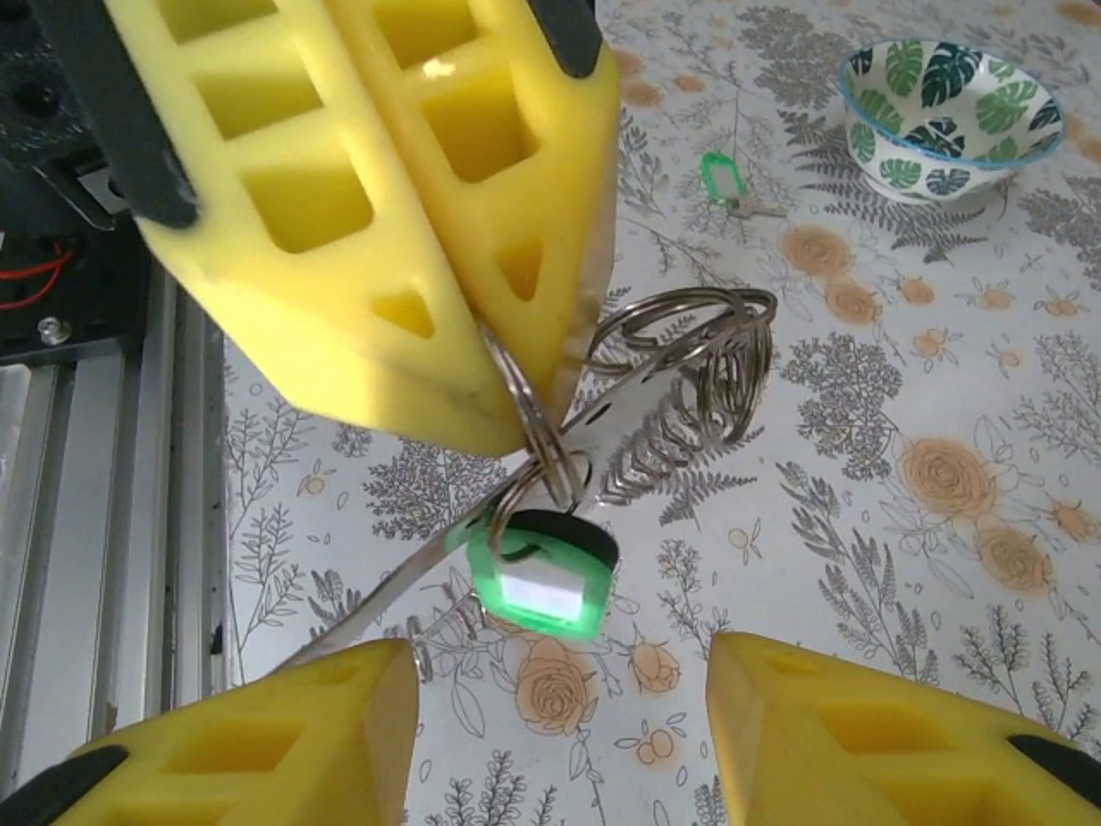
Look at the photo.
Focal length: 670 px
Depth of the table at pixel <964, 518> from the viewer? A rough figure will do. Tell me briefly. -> The depth is 29 cm.
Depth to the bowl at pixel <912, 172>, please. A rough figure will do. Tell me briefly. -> Estimated at 36 cm.
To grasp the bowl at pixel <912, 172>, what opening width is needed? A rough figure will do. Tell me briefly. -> Best guess: 12 cm.
